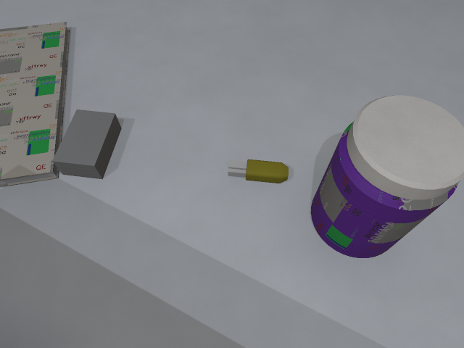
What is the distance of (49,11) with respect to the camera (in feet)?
1.342

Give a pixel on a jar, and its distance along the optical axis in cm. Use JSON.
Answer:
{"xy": [388, 175], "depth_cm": 17.1}

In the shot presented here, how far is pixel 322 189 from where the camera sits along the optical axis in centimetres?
23.4

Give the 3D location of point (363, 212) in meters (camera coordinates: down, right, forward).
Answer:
(0.022, 0.076, 0.199)

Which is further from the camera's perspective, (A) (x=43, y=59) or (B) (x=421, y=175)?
(A) (x=43, y=59)

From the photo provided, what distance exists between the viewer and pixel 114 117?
0.302 metres

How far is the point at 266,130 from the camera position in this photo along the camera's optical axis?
31.9 centimetres

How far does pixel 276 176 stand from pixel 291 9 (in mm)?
243

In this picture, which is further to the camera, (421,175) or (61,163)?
(61,163)

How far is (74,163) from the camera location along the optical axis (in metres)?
0.274

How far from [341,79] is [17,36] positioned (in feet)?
1.130

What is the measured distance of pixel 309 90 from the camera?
346 mm

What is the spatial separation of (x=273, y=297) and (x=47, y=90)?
0.276m

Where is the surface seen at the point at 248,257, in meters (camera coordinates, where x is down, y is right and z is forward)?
(0.062, 0.012, 0.257)

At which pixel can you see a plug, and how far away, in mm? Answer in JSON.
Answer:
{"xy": [259, 170], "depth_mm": 280}

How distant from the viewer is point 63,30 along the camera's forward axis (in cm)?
37.4

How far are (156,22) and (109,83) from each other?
0.343 feet

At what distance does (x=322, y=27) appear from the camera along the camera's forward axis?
39.7 cm

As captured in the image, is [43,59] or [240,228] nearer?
[240,228]
